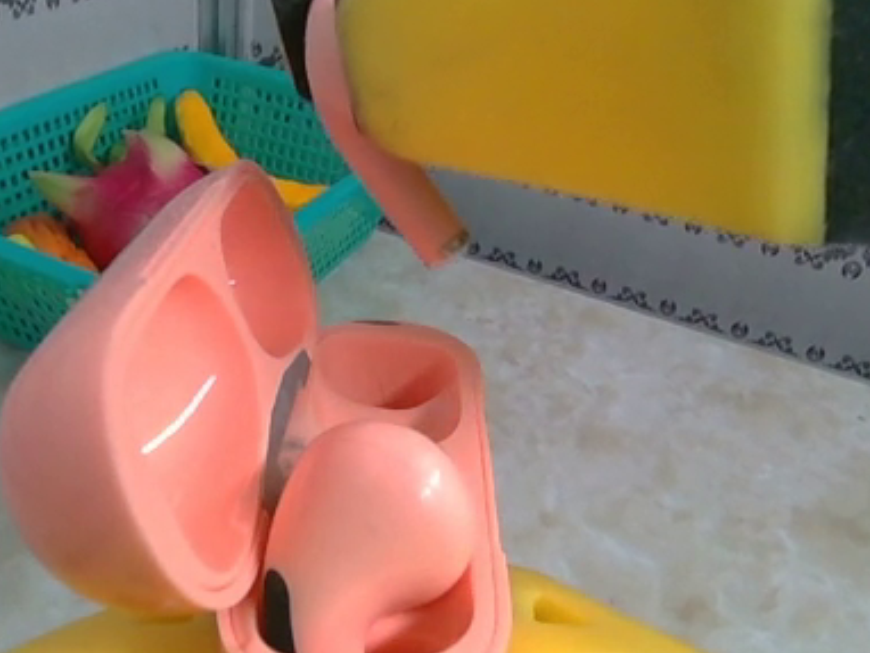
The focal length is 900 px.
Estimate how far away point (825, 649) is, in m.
0.431
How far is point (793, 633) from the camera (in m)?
0.437
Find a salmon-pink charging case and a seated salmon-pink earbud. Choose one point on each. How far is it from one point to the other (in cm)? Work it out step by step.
Salmon-pink charging case: at (101, 472), depth ≈ 5.3 cm
Seated salmon-pink earbud: at (374, 526), depth ≈ 6.1 cm
Difference in the image plane ≈ 1.7 cm
Depth difference = 6.1 − 5.3 = 0.8 cm
Distance = √(difference in the image plane² + depth difference²) = √(1.7² + 0.8²) = 1.9 cm
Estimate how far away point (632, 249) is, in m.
0.751
